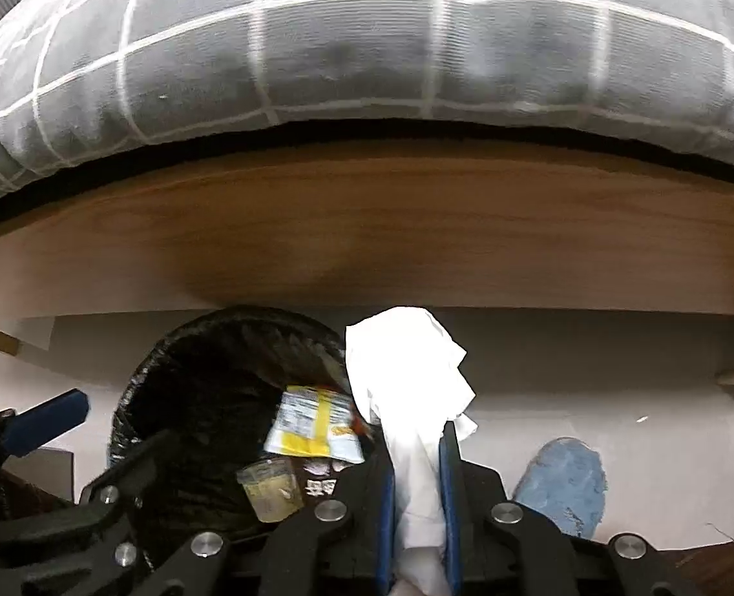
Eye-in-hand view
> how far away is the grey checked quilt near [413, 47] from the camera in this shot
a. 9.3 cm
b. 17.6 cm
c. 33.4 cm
a
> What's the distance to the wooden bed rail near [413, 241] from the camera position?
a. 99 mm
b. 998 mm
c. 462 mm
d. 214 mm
d
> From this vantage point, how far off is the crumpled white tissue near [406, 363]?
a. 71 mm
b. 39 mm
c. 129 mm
c
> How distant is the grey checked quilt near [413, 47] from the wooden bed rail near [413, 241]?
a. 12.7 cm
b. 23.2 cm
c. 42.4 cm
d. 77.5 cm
a
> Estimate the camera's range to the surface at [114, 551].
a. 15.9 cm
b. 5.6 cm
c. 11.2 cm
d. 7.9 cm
d
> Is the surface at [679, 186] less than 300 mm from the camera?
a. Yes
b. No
a
